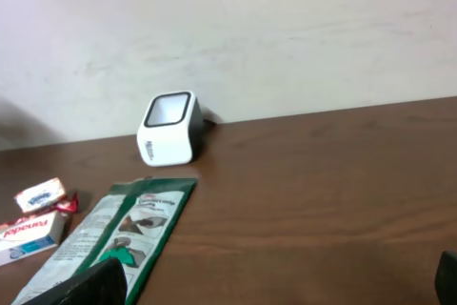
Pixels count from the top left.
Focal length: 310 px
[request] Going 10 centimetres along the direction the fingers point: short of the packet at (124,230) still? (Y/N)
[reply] Y
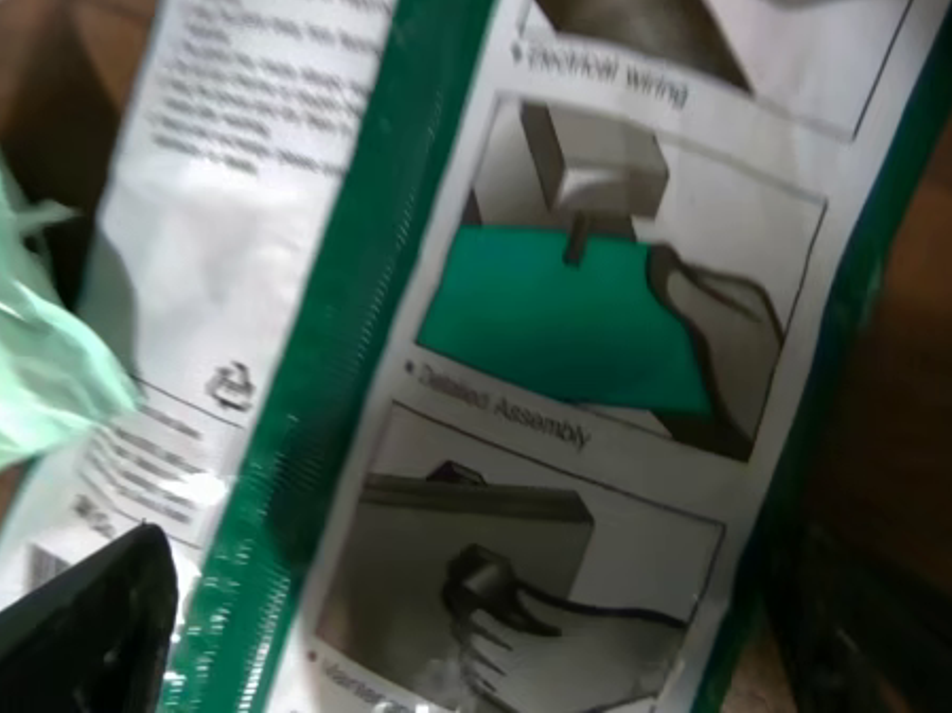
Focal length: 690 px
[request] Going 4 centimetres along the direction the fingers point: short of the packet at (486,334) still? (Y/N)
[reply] N
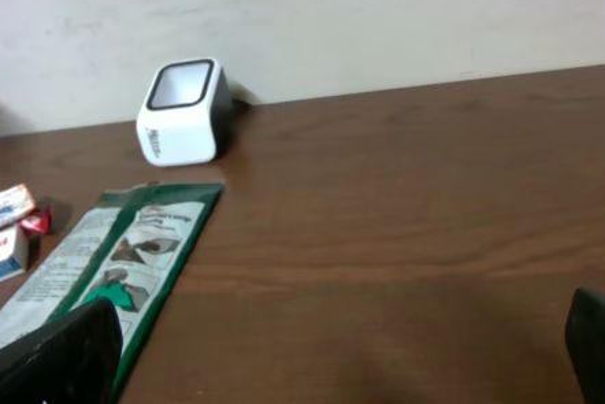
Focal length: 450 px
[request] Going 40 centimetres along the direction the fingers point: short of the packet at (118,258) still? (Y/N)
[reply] N
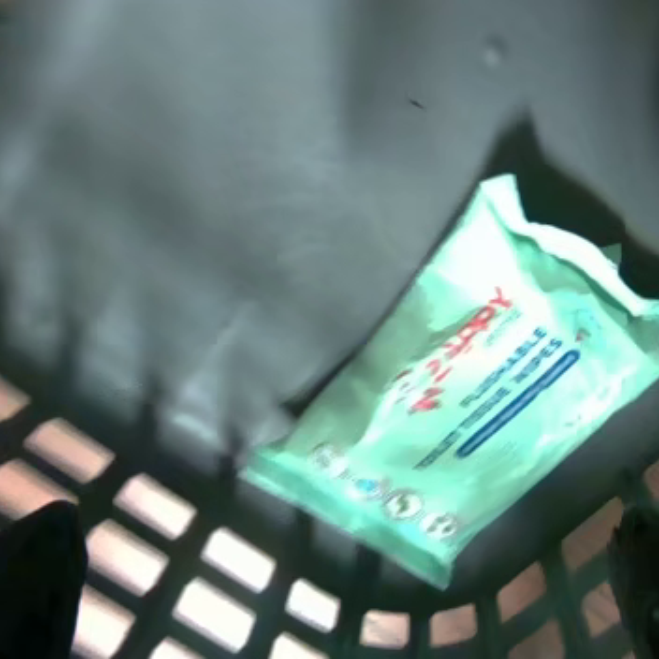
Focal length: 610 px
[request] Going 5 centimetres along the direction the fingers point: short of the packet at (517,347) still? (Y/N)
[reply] Y
